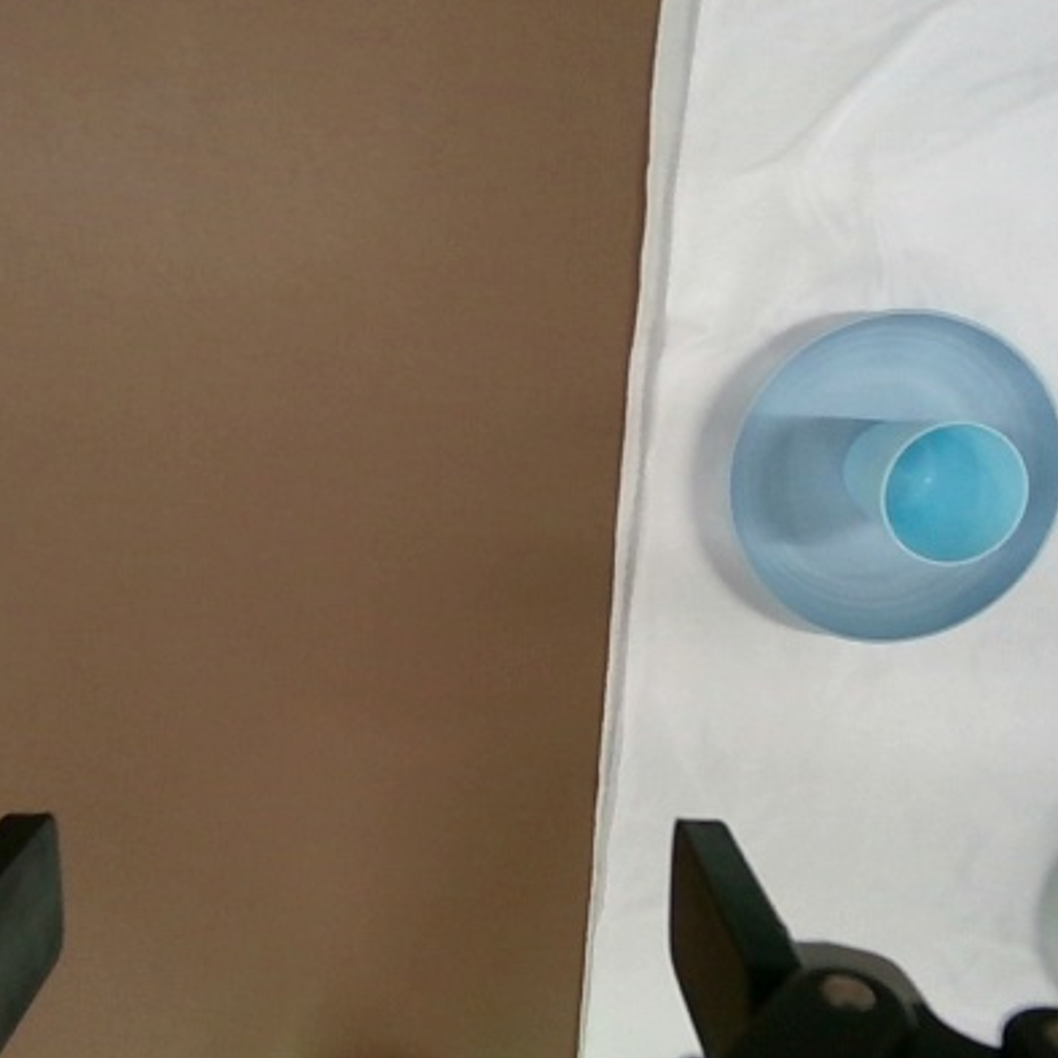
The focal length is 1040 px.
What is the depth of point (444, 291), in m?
0.614
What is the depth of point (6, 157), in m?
0.605
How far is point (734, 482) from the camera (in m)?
0.620
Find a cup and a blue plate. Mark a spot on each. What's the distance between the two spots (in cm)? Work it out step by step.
Cup: at (943, 487), depth ≈ 57.5 cm
Blue plate: at (914, 366), depth ≈ 60.7 cm
Offset in the image plane ≈ 7.1 cm
Depth offset = 60.7 − 57.5 = 3.2 cm
Distance = √(offset in the image plane² + depth offset²) = √(7.1² + 3.2²) = 7.8 cm
